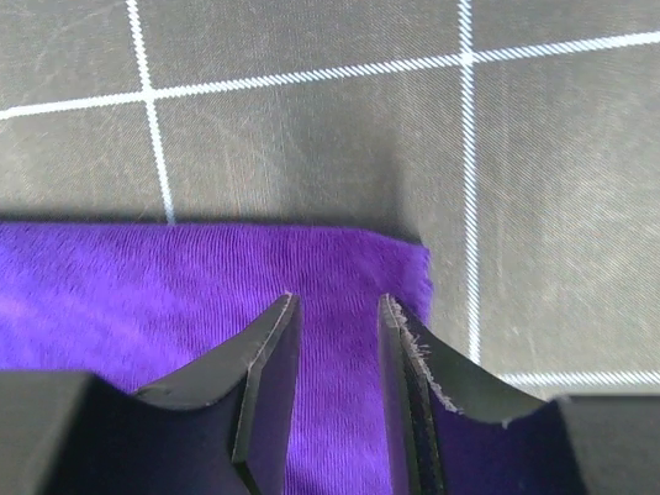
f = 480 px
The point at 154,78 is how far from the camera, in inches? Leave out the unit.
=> 6
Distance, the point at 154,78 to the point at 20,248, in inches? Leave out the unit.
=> 3
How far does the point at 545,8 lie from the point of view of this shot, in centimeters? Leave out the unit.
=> 14
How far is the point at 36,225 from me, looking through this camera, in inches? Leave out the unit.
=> 7
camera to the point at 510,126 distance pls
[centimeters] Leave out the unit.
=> 15
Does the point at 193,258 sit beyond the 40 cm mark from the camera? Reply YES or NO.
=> NO
